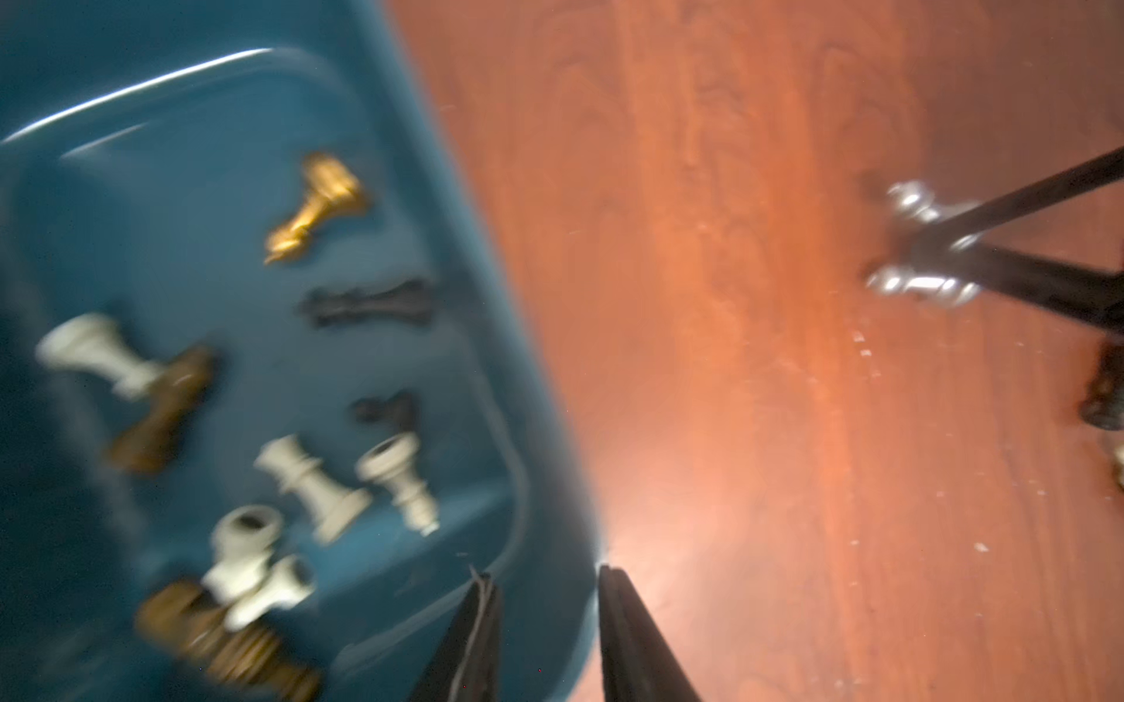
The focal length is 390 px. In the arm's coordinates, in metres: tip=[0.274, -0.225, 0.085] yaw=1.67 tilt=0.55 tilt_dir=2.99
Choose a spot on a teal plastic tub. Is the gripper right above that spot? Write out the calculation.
Teal plastic tub: pixel (170, 106)
Spot straight below the gripper: (530, 500)
Offset right in the picture ≈ -0.136 m
Offset up in the picture ≈ 0.143 m
Picture right, in the arm's axes = (cos(yaw), sin(yaw)) = (cos(1.67), sin(1.67)) = (-0.099, 0.995)
Picture up, in the arm's axes = (-sin(yaw), cos(yaw)) = (-0.995, -0.099)
Move = offset right * picture right + offset up * picture up = -0.136 * (-0.099, 0.995) + 0.143 * (-0.995, -0.099) = (-0.129, -0.149) m
Goal = tip + move = (0.274, -0.225) + (-0.129, -0.149) = (0.145, -0.374) m
Distance to move = sqrt((-0.129)^2 + (-0.149)^2) = 0.197 m
Lined up (within 0.02 m)? 0.197 >= 0.02, so no
